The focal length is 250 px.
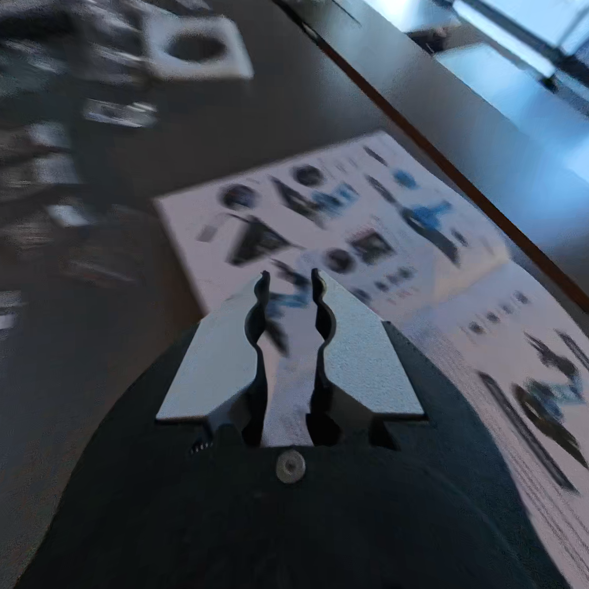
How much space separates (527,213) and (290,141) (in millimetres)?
284

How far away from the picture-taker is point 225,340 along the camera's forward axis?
0.284 feet

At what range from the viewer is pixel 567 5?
79.70 inches

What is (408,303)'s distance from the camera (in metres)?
0.210

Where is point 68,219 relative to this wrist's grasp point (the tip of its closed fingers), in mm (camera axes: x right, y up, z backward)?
(-194, 52, -61)

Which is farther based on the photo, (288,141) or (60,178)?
(288,141)

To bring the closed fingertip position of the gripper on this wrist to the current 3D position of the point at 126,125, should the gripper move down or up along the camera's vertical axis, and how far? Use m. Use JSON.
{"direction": "up", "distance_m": 0.169}

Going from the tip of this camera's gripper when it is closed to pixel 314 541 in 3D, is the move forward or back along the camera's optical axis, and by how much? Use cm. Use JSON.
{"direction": "back", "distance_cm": 11.2}

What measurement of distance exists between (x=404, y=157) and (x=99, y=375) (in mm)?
368

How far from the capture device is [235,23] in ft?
1.248

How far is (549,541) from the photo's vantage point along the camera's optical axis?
0.516 ft

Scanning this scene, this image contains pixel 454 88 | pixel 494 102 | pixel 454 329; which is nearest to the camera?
pixel 454 329

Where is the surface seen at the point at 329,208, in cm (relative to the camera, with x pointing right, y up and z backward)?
(3.5, 8.6, -24.7)

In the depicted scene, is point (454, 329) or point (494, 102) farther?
point (494, 102)

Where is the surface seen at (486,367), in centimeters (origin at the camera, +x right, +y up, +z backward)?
(15.6, -5.9, -20.0)

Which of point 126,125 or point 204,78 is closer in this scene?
point 126,125

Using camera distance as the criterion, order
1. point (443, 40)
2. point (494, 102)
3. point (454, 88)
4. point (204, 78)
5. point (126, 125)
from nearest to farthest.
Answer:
point (126, 125) → point (204, 78) → point (454, 88) → point (494, 102) → point (443, 40)

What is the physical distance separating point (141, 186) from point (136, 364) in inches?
6.66

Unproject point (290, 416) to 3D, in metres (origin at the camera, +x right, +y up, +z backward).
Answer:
(-0.003, -0.084, -0.170)

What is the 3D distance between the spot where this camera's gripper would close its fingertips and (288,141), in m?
0.211

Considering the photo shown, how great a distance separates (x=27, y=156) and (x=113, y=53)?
0.635 ft

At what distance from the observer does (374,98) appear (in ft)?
1.177

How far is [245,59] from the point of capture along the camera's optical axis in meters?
0.320

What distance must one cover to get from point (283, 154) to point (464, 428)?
0.292m

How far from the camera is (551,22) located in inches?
83.63

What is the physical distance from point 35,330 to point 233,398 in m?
0.199

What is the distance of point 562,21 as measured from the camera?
6.813ft
